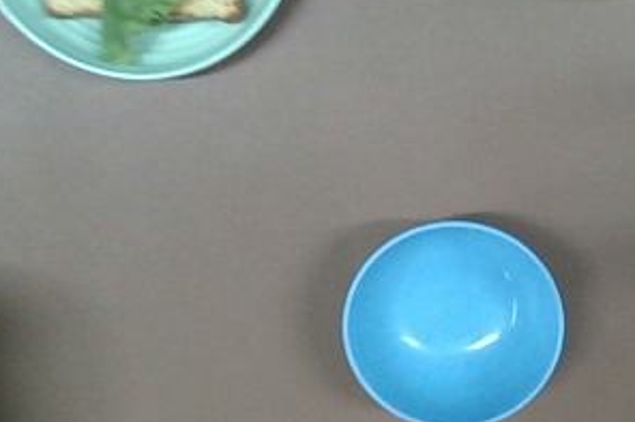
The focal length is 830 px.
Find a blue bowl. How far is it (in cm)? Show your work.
Pixel: (453, 318)
Edges: (344, 325), (563, 325)
Apparent span = 563 - 344 = 219 px
Real span ~ 13.8 cm
Depth = focal length * real span / apparent span = 830 * 13.8 / 219 = 52.3 cm
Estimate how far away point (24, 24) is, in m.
0.49
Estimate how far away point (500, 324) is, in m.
0.55
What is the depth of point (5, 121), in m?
0.53
